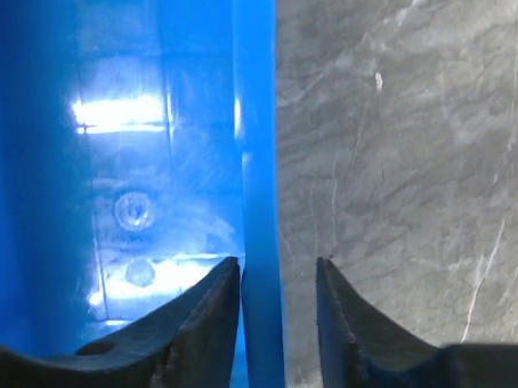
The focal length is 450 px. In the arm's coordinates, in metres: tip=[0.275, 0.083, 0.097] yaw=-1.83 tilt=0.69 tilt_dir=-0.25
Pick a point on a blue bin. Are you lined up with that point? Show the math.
Blue bin: pixel (97, 73)
Where the gripper would land if lowered vertically: (277, 269)
Offset right in the picture: about -0.088 m
Offset up in the picture: about 0.071 m
Picture right, in the arm's axes = (cos(yaw), sin(yaw)) = (cos(-1.83), sin(-1.83)) = (-0.256, -0.967)
Picture up, in the arm's axes = (-sin(yaw), cos(yaw)) = (0.967, -0.256)
Move = offset right * picture right + offset up * picture up = -0.088 * (-0.256, -0.967) + 0.071 * (0.967, -0.256) = (0.091, 0.067) m
Target = tip + move = (0.275, 0.083) + (0.091, 0.067) = (0.366, 0.150) m
Distance to move = sqrt(0.091^2 + 0.067^2) = 0.113 m
Lined up (within 0.02 m)? 0.113 >= 0.02, so no
